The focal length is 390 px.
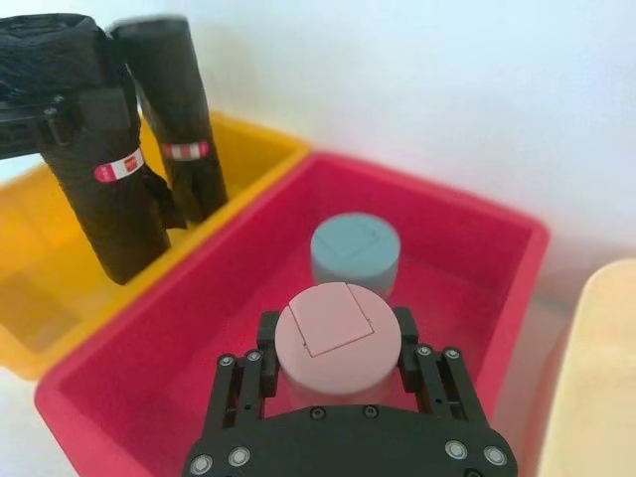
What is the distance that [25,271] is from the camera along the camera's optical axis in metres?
0.306

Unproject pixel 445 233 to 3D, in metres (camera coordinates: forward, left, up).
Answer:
(0.268, -0.089, 0.004)

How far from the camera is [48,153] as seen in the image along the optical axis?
205 mm

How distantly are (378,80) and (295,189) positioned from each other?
0.092 meters

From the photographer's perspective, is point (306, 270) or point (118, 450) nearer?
point (118, 450)

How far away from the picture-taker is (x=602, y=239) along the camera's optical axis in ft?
0.767

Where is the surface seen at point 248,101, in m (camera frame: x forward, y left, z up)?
(0.322, 0.055, 0.113)

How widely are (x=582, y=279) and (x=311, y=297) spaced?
206 mm

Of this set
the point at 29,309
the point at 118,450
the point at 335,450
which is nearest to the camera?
the point at 335,450

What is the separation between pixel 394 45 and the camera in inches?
8.84

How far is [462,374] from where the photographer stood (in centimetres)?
13.1

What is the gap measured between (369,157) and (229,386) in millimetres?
205

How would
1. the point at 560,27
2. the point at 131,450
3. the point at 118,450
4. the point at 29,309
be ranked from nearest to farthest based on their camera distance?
the point at 118,450, the point at 560,27, the point at 131,450, the point at 29,309

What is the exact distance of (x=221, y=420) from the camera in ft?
0.377

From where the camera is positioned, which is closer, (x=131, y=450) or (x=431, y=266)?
(x=131, y=450)

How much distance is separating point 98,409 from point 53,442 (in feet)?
0.186

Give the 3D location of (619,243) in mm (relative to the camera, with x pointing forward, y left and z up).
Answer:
(230, -180, -3)

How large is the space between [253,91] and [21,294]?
0.772ft

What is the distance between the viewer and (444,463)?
0.294ft

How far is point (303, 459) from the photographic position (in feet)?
0.297

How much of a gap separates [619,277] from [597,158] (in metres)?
0.065

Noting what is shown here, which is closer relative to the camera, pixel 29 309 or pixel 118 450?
pixel 118 450

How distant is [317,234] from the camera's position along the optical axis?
0.710 ft
